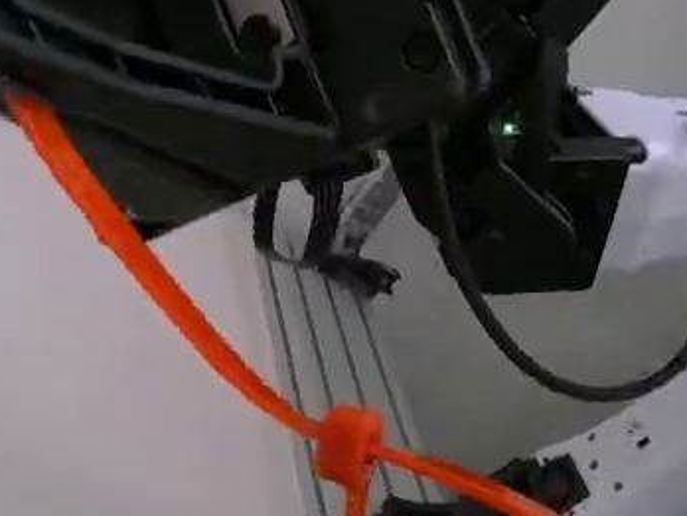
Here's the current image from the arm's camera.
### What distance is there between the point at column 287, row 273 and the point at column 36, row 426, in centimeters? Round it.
37cm

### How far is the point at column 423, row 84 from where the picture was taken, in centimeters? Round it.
15cm

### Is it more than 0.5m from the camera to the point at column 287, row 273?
yes

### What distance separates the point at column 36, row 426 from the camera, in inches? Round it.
21in

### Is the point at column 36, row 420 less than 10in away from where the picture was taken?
no

